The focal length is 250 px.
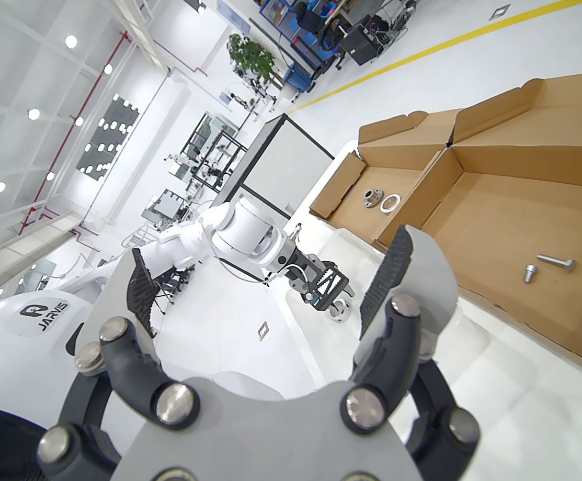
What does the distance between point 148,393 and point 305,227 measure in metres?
0.819

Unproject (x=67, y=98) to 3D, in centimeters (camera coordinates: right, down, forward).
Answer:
(-407.7, -257.4, 405.4)

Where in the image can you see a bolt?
(556,263)

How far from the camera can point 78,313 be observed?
1.272 ft

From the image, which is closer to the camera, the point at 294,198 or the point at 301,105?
the point at 294,198

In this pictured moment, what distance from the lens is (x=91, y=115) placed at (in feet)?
15.231

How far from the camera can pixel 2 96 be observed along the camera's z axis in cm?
283.8

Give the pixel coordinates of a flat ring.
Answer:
(391,201)

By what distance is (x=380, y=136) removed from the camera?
0.763 m

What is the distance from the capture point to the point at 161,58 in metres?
4.713

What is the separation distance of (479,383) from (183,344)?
3824 millimetres

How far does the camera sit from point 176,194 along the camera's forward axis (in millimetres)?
5371

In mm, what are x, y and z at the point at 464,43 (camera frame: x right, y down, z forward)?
(1418, -1601, 1967)

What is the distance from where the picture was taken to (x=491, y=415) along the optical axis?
10.98 inches

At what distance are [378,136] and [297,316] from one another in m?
0.584

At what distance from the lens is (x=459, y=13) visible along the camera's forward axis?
7.310ft

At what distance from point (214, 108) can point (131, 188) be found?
2.601 meters

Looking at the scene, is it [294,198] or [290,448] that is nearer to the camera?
[290,448]

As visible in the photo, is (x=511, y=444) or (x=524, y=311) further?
(x=524, y=311)
